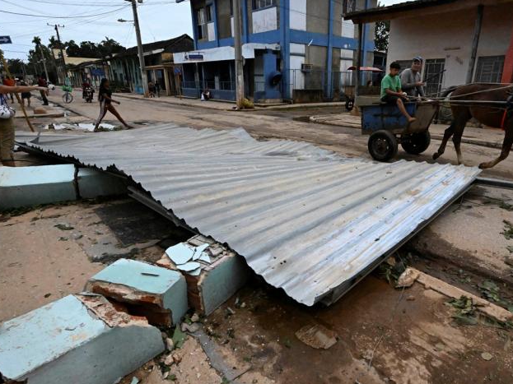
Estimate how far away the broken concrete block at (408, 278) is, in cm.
309.0
